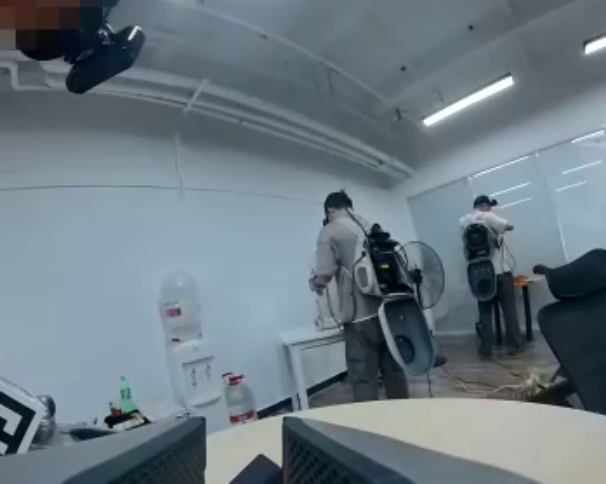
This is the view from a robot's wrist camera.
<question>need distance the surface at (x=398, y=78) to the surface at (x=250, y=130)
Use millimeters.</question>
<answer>2312 mm</answer>
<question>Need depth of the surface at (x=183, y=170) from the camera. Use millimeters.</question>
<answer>2174 mm</answer>
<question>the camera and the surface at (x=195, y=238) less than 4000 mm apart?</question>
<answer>yes</answer>
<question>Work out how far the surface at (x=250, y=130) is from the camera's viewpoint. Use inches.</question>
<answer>114.5 in</answer>
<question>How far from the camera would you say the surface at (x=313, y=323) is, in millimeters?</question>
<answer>2689 mm</answer>
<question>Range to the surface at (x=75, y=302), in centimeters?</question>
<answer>130.6 cm</answer>
